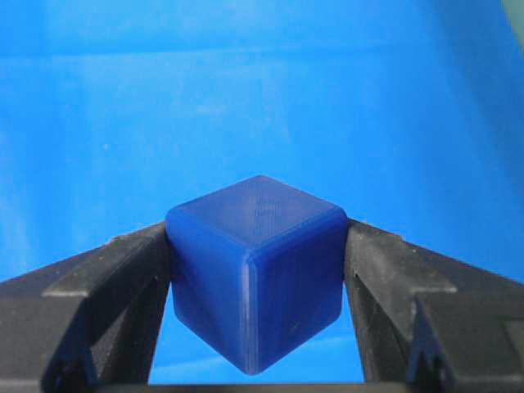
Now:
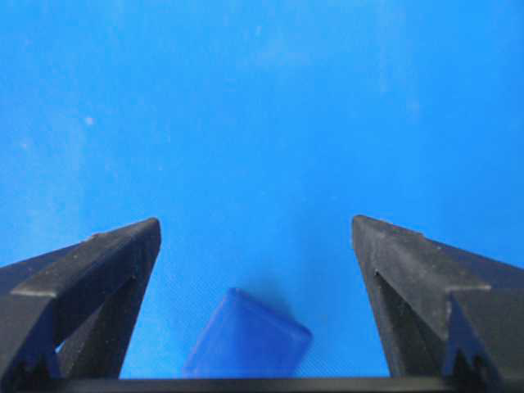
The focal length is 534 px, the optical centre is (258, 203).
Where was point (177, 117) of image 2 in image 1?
[153, 120]
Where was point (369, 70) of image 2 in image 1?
[258, 89]
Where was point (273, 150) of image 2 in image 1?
[208, 134]
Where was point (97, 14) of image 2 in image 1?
[102, 68]
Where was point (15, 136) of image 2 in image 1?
[58, 137]
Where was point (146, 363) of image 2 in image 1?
hidden
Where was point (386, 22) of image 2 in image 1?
[265, 64]
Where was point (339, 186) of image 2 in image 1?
[246, 151]
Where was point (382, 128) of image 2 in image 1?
[267, 120]
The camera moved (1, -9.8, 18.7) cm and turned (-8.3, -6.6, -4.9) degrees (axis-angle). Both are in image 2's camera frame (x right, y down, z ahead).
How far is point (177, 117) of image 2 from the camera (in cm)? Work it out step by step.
In image 1: (153, 120)
Lens distortion: small
Without the rotation = (153, 120) rotated by (8.3, 6.6, 4.9) degrees = (224, 34)
Disparity in y = 34 - 117 = -83 px
Pixels from centre = 34 - 203 = -169 px
Depth = (focal length × move down - pixels from centre × move ahead) / disparity = (534 × (-9.8) - (-169) × 18.7) / (-83) = (-5233.2 - (-3160.3)) / (-83) = -2072.9 / (-83) = 25.0 cm
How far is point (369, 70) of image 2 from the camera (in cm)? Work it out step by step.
In image 1: (258, 89)
Lens distortion: small
Without the rotation = (258, 89) rotated by (8.3, 6.6, 4.9) degrees = (335, 7)
Disparity in y = 7 - 70 = -63 px
Pixels from centre = 7 - 203 = -196 px
Depth = (focal length × move down - pixels from centre × move ahead) / disparity = (534 × (-9.8) - (-196) × 18.7) / (-63) = (-5233.2 - (-3665.2)) / (-63) = -1568 / (-63) = 24.9 cm
